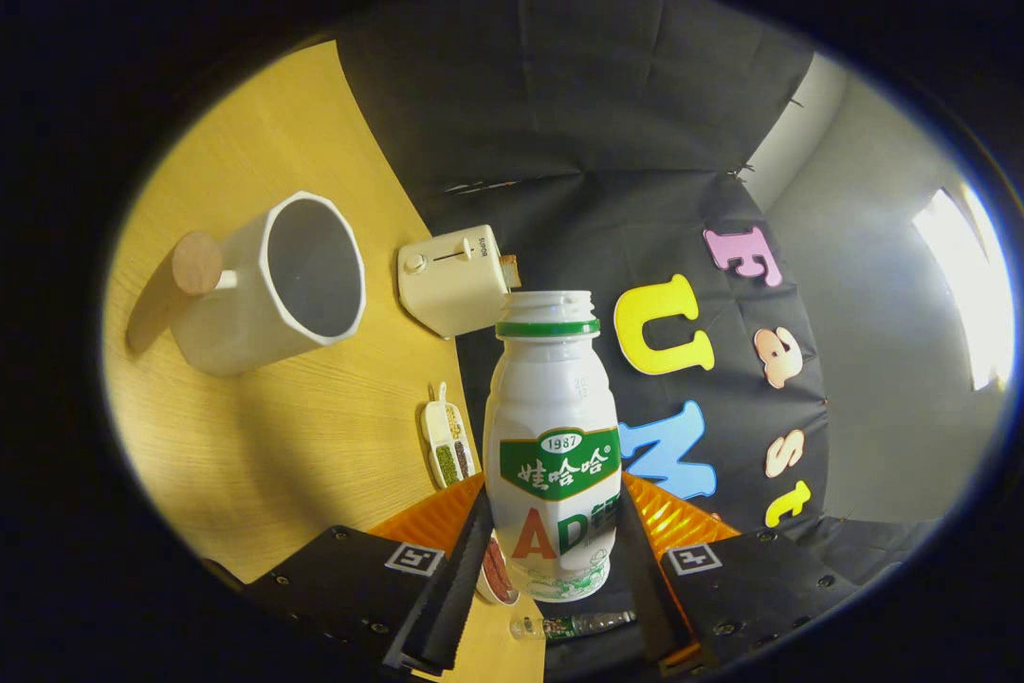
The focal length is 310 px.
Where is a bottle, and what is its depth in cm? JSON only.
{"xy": [553, 456], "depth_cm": 10.0}
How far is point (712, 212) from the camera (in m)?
1.16
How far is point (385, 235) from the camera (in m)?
0.47
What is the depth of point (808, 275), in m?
1.97
